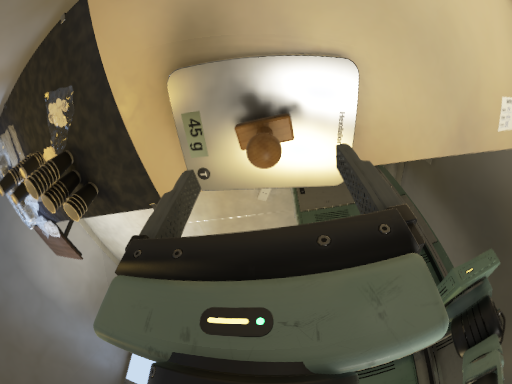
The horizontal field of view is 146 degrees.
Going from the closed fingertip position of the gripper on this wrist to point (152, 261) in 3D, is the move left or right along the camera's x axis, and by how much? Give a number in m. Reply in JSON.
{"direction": "left", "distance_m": 0.045}

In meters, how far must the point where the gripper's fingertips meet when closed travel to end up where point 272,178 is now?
0.113

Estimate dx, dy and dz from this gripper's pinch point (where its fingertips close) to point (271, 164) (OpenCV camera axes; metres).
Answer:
(0.007, -0.005, 0.018)

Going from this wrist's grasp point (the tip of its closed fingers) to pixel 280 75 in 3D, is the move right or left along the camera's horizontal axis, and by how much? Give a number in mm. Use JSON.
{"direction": "right", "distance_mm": 20}

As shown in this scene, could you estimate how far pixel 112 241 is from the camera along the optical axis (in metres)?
1.983

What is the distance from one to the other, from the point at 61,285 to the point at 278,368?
2.627 metres

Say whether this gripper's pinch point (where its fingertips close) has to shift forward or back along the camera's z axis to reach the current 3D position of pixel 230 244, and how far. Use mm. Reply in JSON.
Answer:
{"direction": "back", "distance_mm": 86}

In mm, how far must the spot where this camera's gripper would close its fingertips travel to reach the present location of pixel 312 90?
114

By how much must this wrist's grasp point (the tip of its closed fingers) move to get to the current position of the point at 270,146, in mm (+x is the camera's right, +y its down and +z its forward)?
(6, -18, 9)

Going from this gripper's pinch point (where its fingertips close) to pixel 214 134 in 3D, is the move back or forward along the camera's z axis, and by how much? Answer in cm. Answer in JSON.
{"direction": "forward", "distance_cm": 7.9}

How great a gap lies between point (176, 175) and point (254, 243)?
0.852ft

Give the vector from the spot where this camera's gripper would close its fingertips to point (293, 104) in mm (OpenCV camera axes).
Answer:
(35, -77, 53)

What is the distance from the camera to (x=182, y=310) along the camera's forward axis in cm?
4.7

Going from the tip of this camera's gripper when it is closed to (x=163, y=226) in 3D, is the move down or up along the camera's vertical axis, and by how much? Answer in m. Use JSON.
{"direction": "down", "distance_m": 0.039}

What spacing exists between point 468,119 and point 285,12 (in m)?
0.339

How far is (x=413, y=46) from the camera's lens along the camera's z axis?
15.1 centimetres

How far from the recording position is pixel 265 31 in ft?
0.559

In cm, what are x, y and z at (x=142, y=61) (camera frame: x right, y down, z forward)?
(-14.3, -16.5, 18.8)

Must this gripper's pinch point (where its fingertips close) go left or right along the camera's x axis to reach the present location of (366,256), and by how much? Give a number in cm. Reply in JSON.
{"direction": "right", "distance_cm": 2.5}

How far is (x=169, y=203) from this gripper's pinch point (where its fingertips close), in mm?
74
